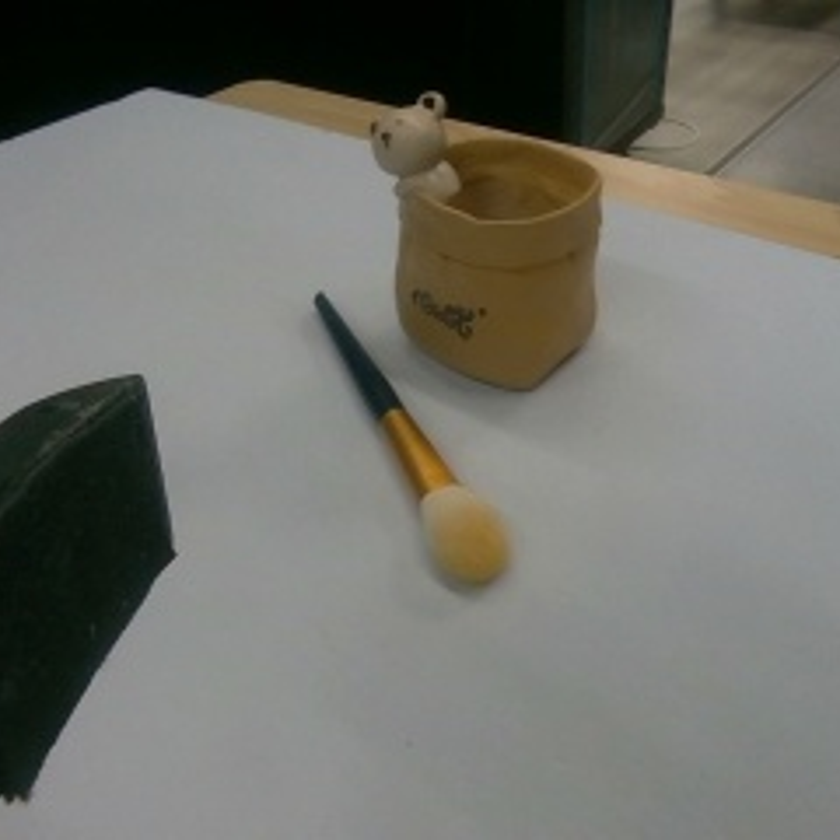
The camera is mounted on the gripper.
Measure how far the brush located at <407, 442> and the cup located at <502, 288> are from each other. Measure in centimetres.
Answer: Roughly 6.6 cm in a straight line.
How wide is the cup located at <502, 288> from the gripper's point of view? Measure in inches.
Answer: I'd put it at 3.1 in.
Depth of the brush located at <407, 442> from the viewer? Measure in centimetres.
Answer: Close to 27.6 cm.
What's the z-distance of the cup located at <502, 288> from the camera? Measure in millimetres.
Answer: I'd say 279 mm.
